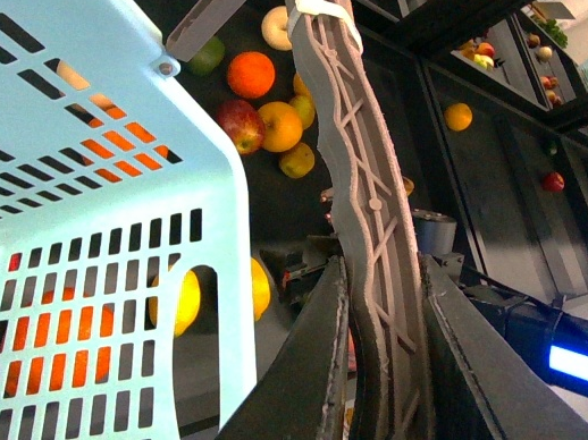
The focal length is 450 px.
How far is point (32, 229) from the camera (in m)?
0.314
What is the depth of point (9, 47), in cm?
20.6
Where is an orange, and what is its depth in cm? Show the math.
Pixel: (251, 72)
Endpoints: (227, 74), (274, 74)
Apparent span = 274 - 227 = 47 px
Actual span ≈ 7.4 cm
Depth = focal length · actual span / apparent span = 450 · 7.4 / 47 = 70.9 cm
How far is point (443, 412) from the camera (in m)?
0.076
